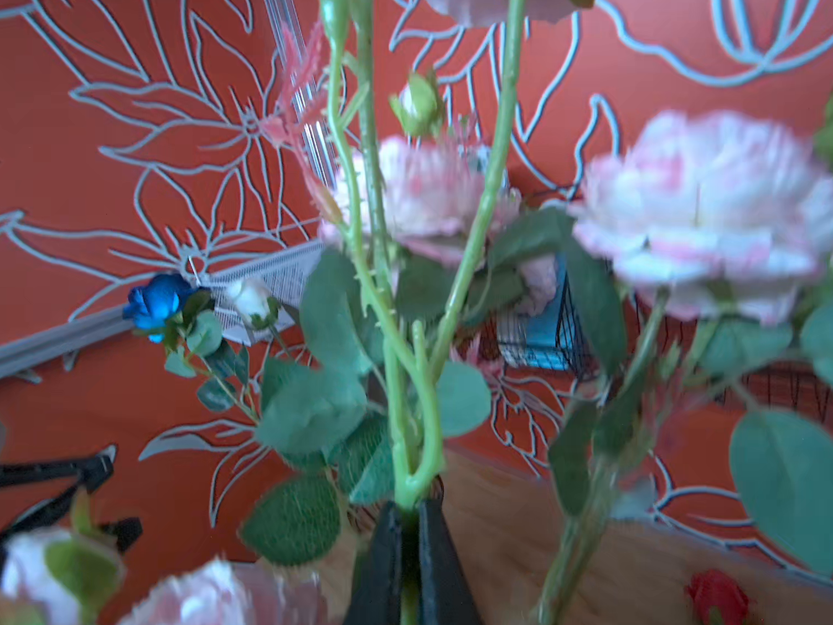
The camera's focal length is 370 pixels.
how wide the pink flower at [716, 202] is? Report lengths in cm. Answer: 6.1 cm
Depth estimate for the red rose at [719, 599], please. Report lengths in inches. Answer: 14.5 in
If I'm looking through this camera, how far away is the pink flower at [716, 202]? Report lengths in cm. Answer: 10.1 cm
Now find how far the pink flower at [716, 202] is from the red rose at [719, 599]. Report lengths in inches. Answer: 18.0 in
